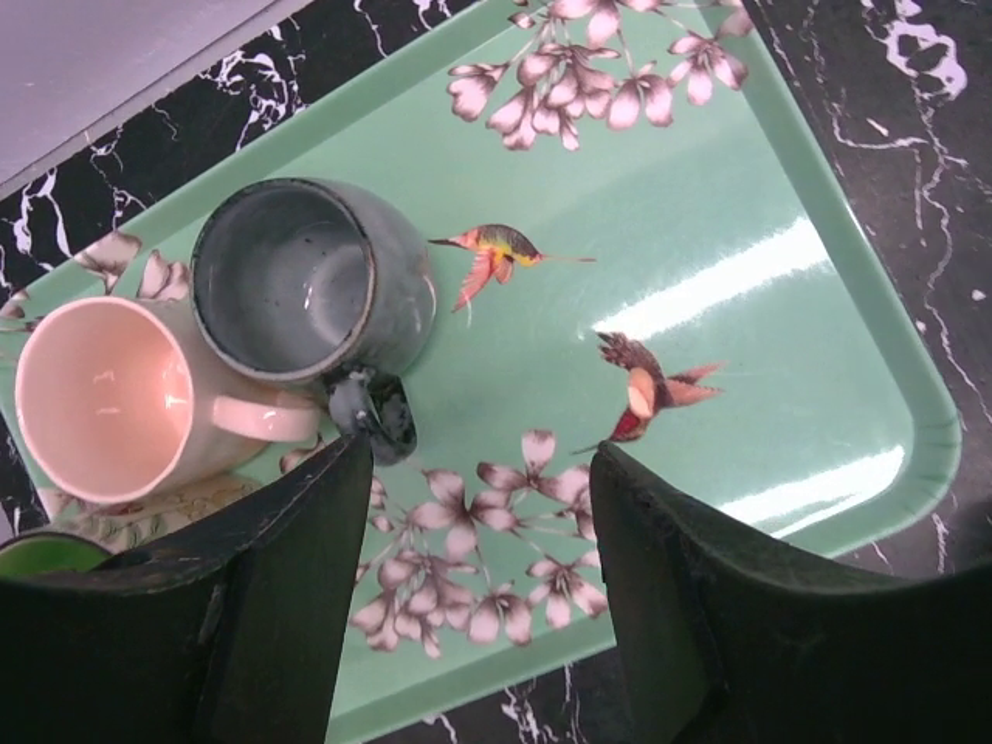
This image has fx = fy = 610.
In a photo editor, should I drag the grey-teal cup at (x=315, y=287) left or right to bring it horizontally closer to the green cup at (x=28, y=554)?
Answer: Left.
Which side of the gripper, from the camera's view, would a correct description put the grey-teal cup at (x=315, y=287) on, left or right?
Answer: Left.
